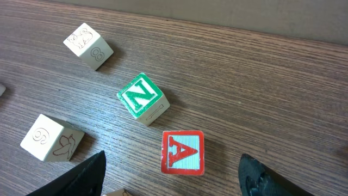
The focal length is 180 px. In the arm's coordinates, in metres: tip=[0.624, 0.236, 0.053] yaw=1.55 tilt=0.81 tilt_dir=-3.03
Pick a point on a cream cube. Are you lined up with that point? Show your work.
Cream cube: at (51, 138)
Going straight down, the gripper lands at: (177, 163)
Offset right in the image ≈ -0.104 m
Offset up in the image ≈ 0.018 m
Image right, in the arm's axes = (cos(yaw), sin(yaw)) = (cos(1.55), sin(1.55)) = (0.021, 1.000)
Image up, in the arm's axes = (-sin(yaw), cos(yaw)) = (-1.000, 0.021)
Move = offset right × image right + offset up × image up = -0.104 × (0.021, 1.000) + 0.018 × (-1.000, 0.021) = (-0.020, -0.104) m
New position = tip + move = (0.624, 0.236) + (-0.020, -0.104) = (0.604, 0.132) m
Length of the move = √((-0.020)² + (-0.104)²) = 0.106 m
Lined up (within 0.02 m)? 0.106 ≥ 0.02, so no
